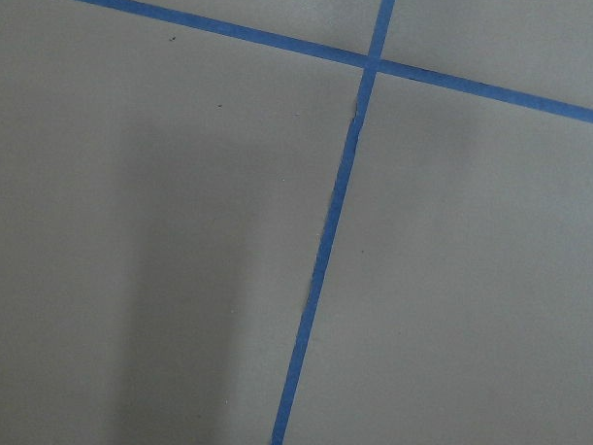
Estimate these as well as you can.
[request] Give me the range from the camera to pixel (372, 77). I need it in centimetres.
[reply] 35.2
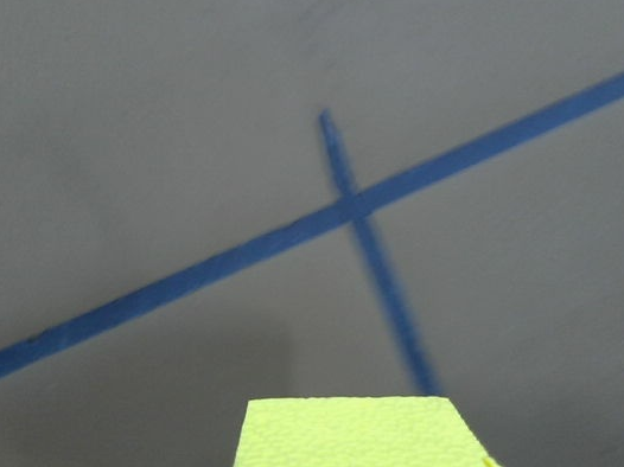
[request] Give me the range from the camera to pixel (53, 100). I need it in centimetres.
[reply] 23.9
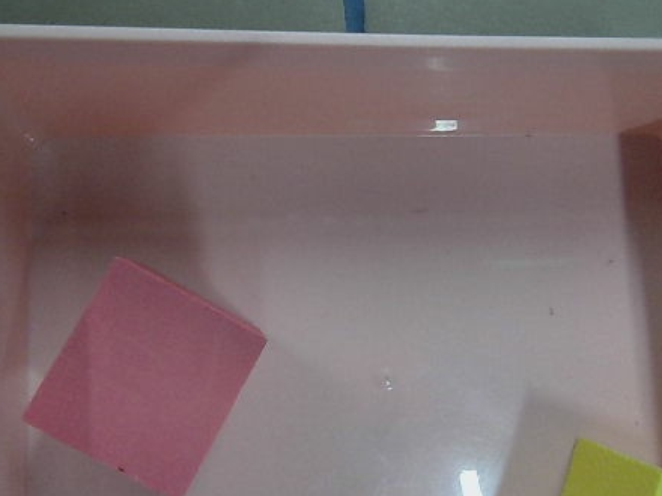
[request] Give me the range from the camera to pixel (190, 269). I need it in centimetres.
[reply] 30.5
